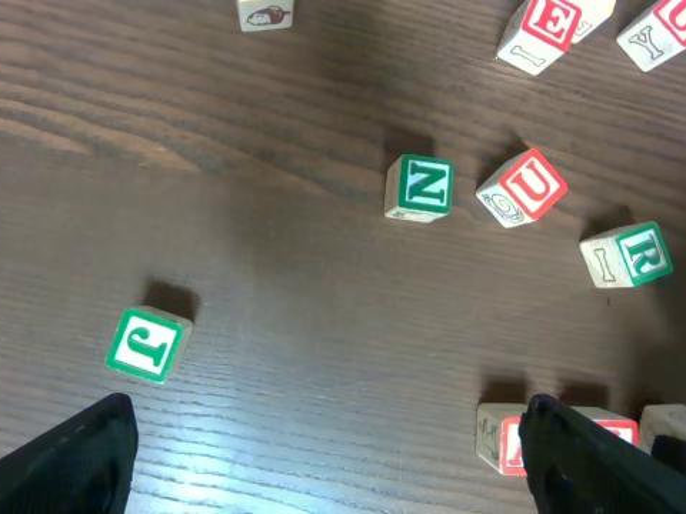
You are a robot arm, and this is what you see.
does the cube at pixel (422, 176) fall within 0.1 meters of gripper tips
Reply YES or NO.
NO
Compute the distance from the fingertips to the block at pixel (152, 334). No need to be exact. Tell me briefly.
0.15 meters from the fingertips.
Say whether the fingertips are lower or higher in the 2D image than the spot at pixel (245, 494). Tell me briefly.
The fingertips are higher in the 2D image.
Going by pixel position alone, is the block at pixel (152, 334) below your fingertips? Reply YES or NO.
NO.
